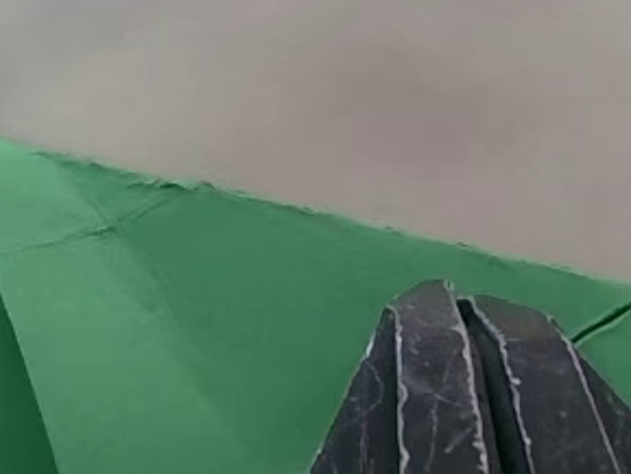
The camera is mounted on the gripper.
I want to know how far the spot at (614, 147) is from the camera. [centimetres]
11.3 cm

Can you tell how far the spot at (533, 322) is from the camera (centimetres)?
8.1 cm

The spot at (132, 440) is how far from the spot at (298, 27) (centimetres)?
6.6 cm

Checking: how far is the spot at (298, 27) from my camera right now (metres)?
0.133 m

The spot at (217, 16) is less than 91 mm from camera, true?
no

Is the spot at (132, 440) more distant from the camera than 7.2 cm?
yes

